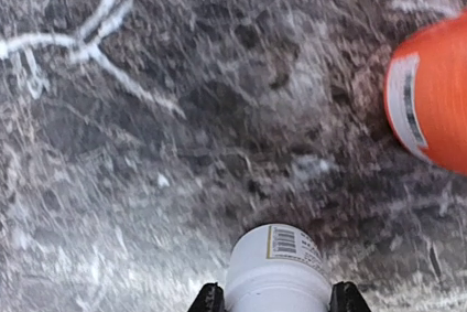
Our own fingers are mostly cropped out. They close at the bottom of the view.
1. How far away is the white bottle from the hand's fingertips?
0.010 metres.
